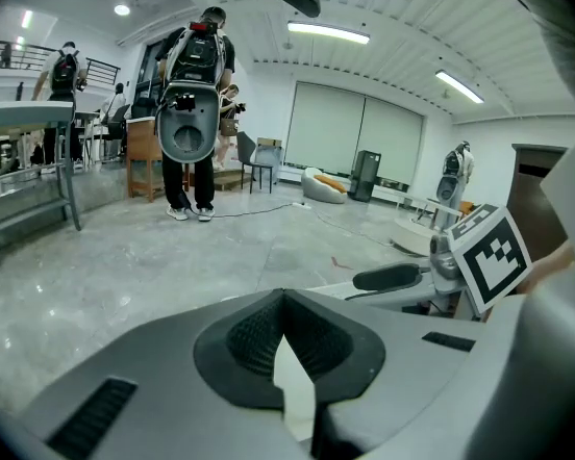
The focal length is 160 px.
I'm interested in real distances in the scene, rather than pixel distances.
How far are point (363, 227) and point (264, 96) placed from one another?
3831 mm

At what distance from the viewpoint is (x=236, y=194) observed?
5.840 ft

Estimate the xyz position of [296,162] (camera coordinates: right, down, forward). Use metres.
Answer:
(0.236, -1.720, 3.803)

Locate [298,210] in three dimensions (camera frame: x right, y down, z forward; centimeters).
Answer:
(11.9, -20.7, 168.0)

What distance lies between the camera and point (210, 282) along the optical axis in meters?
0.573

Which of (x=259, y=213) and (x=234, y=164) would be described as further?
(x=234, y=164)

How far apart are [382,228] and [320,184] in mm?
1161

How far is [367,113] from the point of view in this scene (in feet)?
9.952

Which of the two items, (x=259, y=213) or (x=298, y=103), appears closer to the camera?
(x=259, y=213)

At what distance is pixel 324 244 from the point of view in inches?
43.18

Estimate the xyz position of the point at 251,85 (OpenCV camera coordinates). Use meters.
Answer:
(-0.888, -3.614, 2.959)

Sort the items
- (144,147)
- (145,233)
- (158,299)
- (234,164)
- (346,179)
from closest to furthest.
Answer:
(158,299), (145,233), (144,147), (234,164), (346,179)

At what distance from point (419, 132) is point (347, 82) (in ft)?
7.396

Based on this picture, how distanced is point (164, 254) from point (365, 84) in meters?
4.712

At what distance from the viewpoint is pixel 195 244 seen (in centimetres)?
75.1

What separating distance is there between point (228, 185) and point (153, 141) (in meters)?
1.065

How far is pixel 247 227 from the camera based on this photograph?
1.064 m

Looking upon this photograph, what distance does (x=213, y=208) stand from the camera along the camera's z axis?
1179mm

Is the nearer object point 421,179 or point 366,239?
point 366,239

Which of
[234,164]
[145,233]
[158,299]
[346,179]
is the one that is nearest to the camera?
[158,299]

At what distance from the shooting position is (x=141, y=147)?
1.047 metres

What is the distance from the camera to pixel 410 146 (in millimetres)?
3134

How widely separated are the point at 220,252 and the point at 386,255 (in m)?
1.159
